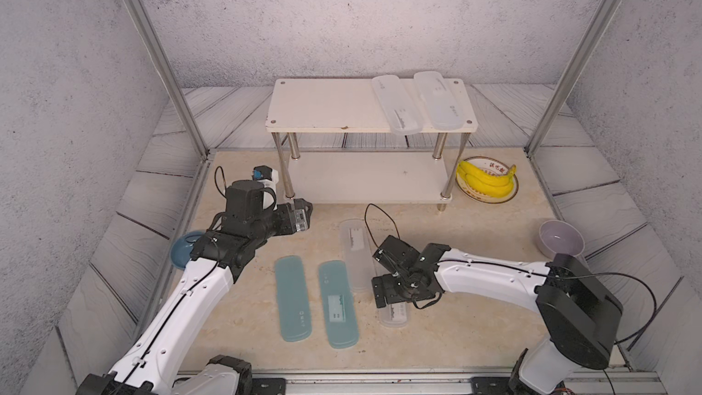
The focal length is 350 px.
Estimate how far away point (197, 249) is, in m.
0.54
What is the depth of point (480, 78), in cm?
106.7
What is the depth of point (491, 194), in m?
1.08
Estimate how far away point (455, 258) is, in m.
0.60
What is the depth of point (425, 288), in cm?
63.2
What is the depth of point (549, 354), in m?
0.54
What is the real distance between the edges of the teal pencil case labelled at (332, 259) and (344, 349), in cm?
22.8
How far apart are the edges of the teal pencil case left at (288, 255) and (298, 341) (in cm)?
22.3
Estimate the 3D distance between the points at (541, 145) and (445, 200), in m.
0.48
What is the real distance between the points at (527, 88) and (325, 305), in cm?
88.9
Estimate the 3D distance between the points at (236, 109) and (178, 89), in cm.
17.7
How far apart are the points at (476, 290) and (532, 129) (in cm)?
85.5
